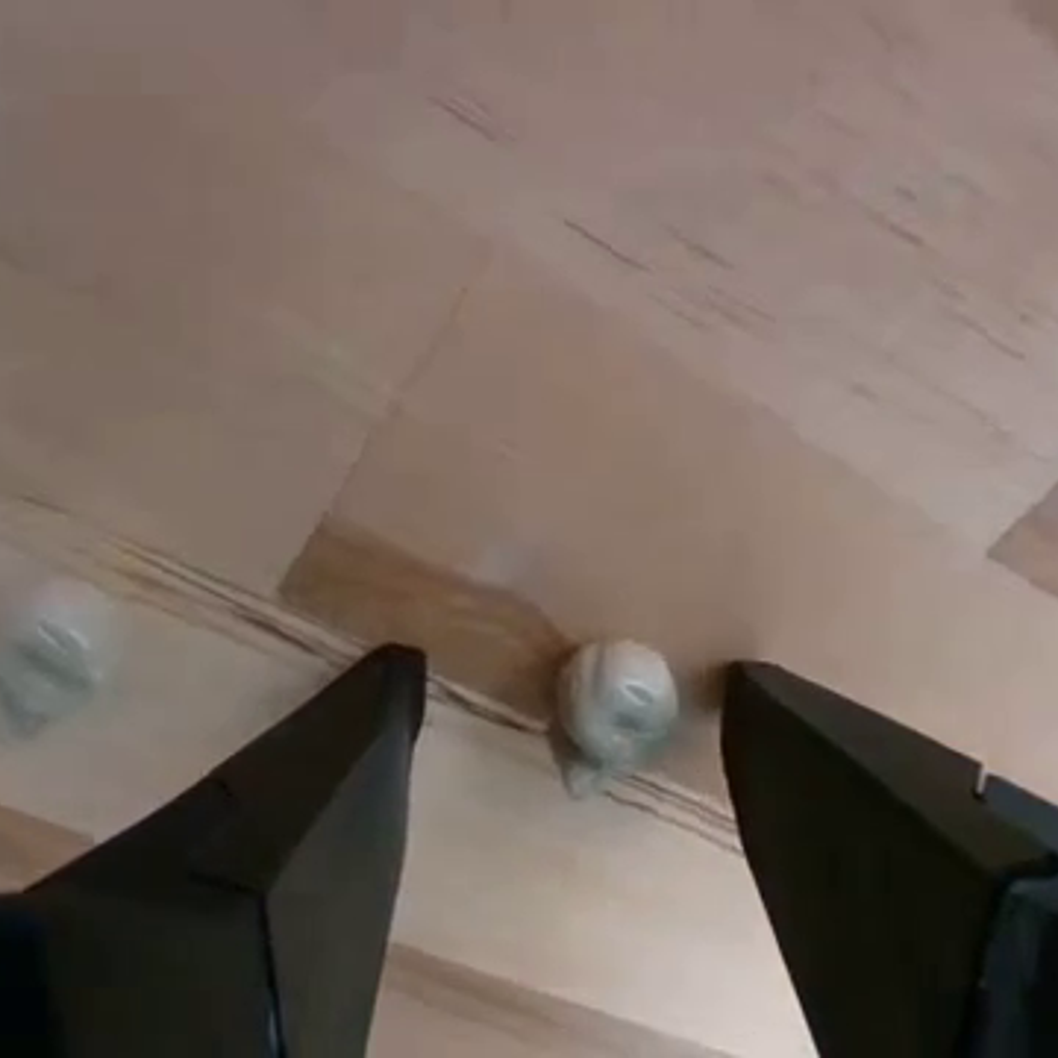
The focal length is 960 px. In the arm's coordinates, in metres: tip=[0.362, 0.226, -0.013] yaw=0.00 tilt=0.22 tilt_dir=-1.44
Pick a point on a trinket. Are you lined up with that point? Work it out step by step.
Trinket: pixel (615, 697)
Going straight down, the gripper lands at: (581, 689)
Offset right in the image ≈ 0.002 m
Offset up in the image ≈ 0.008 m
Image right, in the arm's axes = (cos(yaw), sin(yaw)) = (cos(0.00), sin(0.00)) = (1.000, 0.000)
Image up, in the arm's axes = (-sin(yaw), cos(yaw)) = (0.000, 1.000)
Move = offset right × image right + offset up × image up = 0.002 × (1.000, 0.000) + 0.008 × (0.000, 1.000) = (0.002, 0.008) m
Target = tip + move = (0.362, 0.226) + (0.002, 0.008) = (0.364, 0.234) m
Length of the move = √(0.002² + 0.008²) = 0.008 m
Lined up (within 0.02 m)? 0.008 < 0.02, so yes
